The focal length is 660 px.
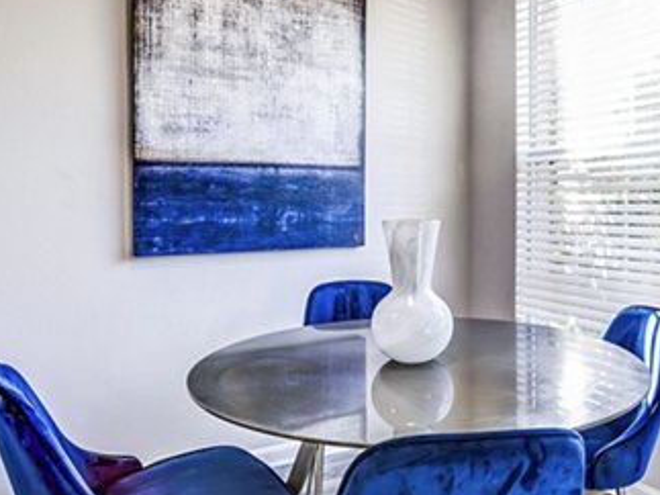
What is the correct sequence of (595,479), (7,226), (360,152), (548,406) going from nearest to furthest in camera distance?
(548,406)
(595,479)
(7,226)
(360,152)

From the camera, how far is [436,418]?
4.28 ft

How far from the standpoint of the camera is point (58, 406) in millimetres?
2734

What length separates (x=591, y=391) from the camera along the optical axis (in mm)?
1419

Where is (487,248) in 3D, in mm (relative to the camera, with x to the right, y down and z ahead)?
(837, 5, 3436)

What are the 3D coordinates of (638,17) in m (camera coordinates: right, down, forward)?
(1.22, -0.92, 2.48)

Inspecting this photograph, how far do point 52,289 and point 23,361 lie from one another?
0.28 metres

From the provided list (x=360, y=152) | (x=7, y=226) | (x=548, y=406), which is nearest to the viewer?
(x=548, y=406)

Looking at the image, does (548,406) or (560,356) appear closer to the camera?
(548,406)

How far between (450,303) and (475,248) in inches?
12.9

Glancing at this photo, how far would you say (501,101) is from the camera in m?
3.29

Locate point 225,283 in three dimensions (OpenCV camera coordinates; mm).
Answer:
(-430, 154, 2963)

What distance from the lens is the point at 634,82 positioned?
251 cm

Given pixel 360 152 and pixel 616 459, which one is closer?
pixel 616 459

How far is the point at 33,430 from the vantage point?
1.31 m

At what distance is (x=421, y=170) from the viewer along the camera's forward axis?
3.38 meters

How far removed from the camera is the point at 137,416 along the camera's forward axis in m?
2.86

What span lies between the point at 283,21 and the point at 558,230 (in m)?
1.54

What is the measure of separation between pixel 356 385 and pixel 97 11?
194 centimetres

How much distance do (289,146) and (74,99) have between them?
0.84 meters

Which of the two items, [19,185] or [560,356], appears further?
[19,185]

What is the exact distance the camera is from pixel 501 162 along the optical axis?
130 inches

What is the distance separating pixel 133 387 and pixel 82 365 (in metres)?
0.21
